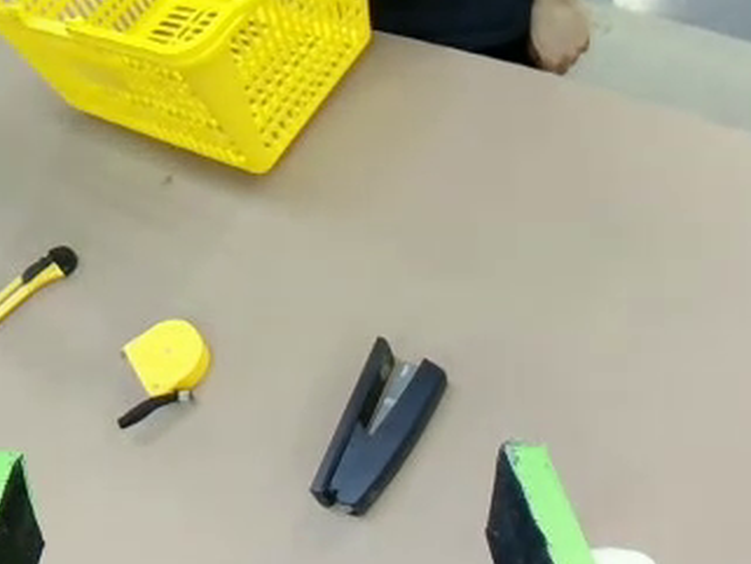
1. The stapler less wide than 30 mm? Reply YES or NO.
NO
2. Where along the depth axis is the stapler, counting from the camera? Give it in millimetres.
542 mm
